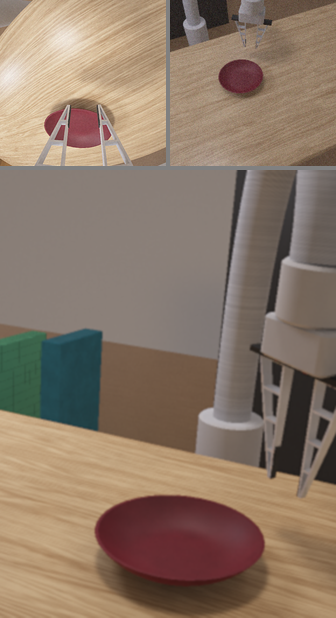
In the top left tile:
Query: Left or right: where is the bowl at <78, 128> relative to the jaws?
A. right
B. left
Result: B
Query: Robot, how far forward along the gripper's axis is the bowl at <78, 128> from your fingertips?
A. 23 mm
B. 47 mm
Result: B
